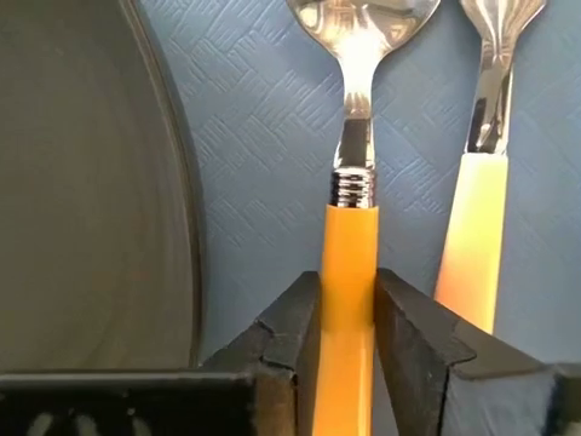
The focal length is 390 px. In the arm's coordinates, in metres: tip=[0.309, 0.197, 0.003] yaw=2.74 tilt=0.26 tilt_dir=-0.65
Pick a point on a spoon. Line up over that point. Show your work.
Spoon: at (477, 207)
Going straight down, the gripper lands at: (350, 285)
Error right in the picture ~ 0.031 m
Error up in the picture ~ 0.022 m
Picture right, in the arm's axes = (cos(yaw), sin(yaw)) = (cos(2.74), sin(2.74)) = (-0.920, 0.391)
Picture up, in the arm's axes = (-sin(yaw), cos(yaw)) = (-0.391, -0.920)
Move = error right * picture right + error up * picture up = 0.031 * (-0.920, 0.391) + 0.022 * (-0.391, -0.920) = (-0.037, -0.008) m
Target = tip + move = (0.309, 0.197) + (-0.037, -0.008) = (0.272, 0.189) m
Length of the move = sqrt((-0.037)**2 + (-0.008)**2) = 0.038 m
Lined up before moving (within 0.02 m)? 0.038 >= 0.02, so no
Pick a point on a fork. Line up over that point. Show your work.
Fork: at (350, 144)
Going straight down, the gripper lands at: (350, 285)
Error right in the picture ~ -0.003 m
Error up in the picture ~ 0.038 m
Picture right, in the arm's axes = (cos(yaw), sin(yaw)) = (cos(2.74), sin(2.74)) = (-0.920, 0.391)
Picture up, in the arm's axes = (-sin(yaw), cos(yaw)) = (-0.391, -0.920)
Move = error right * picture right + error up * picture up = -0.003 * (-0.920, 0.391) + 0.038 * (-0.391, -0.920) = (-0.012, -0.036) m
Target = tip + move = (0.309, 0.197) + (-0.012, -0.036) = (0.297, 0.161) m
Length of the move = sqrt((-0.012)**2 + (-0.036)**2) = 0.038 m
Lined up before moving (within 0.02 m)? 0.038 >= 0.02, so no
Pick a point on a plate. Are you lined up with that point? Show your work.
Plate: at (39, 182)
Going straight down, the gripper lands at: (350, 285)
Error right in the picture ~ -0.113 m
Error up in the picture ~ 0.021 m
Picture right, in the arm's axes = (cos(yaw), sin(yaw)) = (cos(2.74), sin(2.74)) = (-0.920, 0.391)
Picture up, in the arm's axes = (-sin(yaw), cos(yaw)) = (-0.391, -0.920)
Move = error right * picture right + error up * picture up = -0.113 * (-0.920, 0.391) + 0.021 * (-0.391, -0.920) = (0.096, -0.064) m
Target = tip + move = (0.309, 0.197) + (0.096, -0.064) = (0.405, 0.133) m
Length of the move = sqrt(0.096**2 + (-0.064)**2) = 0.115 m
Lined up (within 0.02 m)? 0.115 >= 0.02, so no
